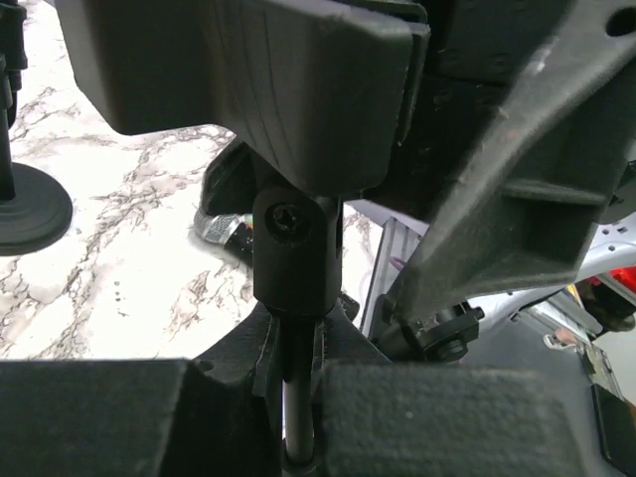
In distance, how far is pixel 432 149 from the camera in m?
0.137

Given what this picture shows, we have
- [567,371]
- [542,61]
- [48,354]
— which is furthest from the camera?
[567,371]

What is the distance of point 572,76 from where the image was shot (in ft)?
0.269

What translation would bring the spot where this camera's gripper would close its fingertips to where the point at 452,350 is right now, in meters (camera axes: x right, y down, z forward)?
(0.145, 0.094, 0.260)

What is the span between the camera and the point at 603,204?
0.341 feet

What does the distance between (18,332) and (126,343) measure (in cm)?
8.4

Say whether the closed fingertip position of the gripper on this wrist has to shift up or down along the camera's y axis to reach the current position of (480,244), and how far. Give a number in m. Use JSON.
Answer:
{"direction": "up", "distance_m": 0.018}

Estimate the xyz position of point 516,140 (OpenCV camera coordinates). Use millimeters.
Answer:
(39, -21, 77)

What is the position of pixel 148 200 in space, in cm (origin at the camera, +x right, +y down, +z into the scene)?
(-21.4, -5.3, 48.1)

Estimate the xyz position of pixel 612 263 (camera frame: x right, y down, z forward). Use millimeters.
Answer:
(298, 21, 393)

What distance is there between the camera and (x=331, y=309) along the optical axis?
105 millimetres

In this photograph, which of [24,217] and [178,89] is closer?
[178,89]

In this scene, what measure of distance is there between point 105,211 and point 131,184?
58 millimetres

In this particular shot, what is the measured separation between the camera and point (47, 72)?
1.735 feet

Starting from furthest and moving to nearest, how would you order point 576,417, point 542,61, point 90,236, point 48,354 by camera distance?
point 576,417
point 90,236
point 48,354
point 542,61

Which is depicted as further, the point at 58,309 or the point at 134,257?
the point at 134,257

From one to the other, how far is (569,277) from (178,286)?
0.391 meters

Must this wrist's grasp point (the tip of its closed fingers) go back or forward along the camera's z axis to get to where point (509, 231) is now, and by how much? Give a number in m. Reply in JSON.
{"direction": "back", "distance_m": 0.046}

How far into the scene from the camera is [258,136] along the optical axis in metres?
0.078

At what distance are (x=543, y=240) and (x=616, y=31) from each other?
0.054m

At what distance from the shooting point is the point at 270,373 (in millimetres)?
74

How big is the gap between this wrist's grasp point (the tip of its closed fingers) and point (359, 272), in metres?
0.459

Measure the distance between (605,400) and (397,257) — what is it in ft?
1.558

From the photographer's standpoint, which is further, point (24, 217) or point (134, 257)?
point (134, 257)

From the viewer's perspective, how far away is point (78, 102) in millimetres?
522

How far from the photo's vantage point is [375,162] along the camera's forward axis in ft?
0.227
